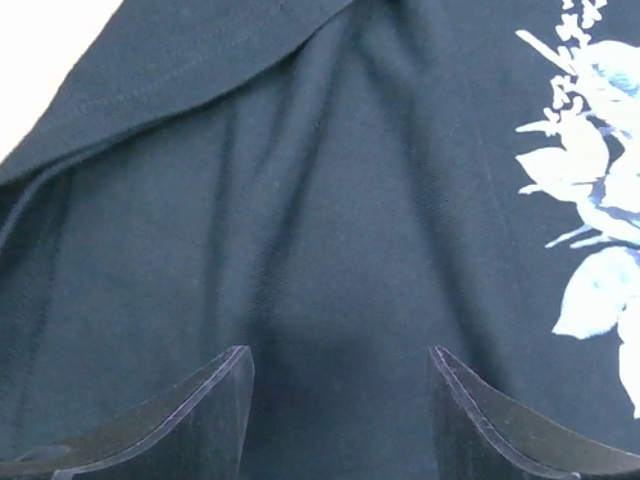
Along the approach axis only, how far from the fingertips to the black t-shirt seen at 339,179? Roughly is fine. about 7 cm
